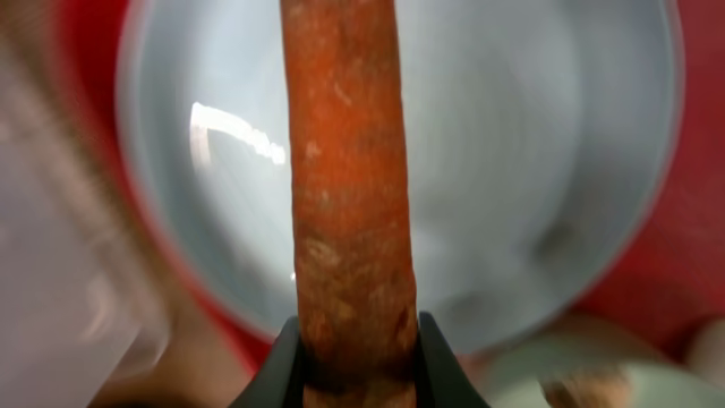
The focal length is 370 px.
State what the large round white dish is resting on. The large white dish is on a red surface.
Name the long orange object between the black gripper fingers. A carrot.
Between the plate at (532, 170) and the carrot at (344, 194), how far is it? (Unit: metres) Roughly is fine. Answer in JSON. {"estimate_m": 0.10}
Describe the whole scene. A black gripper holds an orange carrot in front of a round white dish on a red surface. The background is blurry, with a translucent object on the left and part of another pale dish with something brown in it at the lower right.
